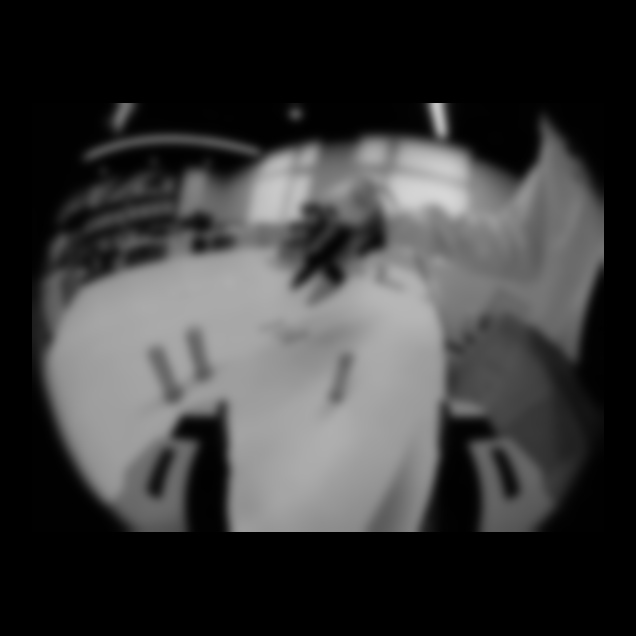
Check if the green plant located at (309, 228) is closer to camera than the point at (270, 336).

no

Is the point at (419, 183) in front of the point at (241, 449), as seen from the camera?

no

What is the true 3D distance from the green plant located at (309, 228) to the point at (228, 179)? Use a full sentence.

The distance from the green plant located at (309, 228) to the point at (228, 179) is 537.6 centimetres.

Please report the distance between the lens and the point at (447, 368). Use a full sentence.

The estimated depth of the point at (447, 368) from the camera is 31.6 centimetres.

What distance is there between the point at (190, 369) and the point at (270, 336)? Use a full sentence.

The segment joining the point at (190, 369) and the point at (270, 336) has a length of 14.2 centimetres.

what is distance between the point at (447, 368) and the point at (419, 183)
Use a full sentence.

Going straight from the point at (447, 368) to the point at (419, 183) covers 248.6 centimetres.

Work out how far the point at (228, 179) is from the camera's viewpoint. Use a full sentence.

The image puts the point at (228, 179) at a depth of 363.9 centimetres.

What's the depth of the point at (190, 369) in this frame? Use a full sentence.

From the lens, the point at (190, 369) is about 19.1 centimetres away.

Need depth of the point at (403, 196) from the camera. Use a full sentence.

The estimated depth of the point at (403, 196) from the camera is 190.7 centimetres.

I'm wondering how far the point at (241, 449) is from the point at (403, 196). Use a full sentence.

Taking depth into account, the point at (403, 196) and the point at (241, 449) are 266.2 centimetres apart.

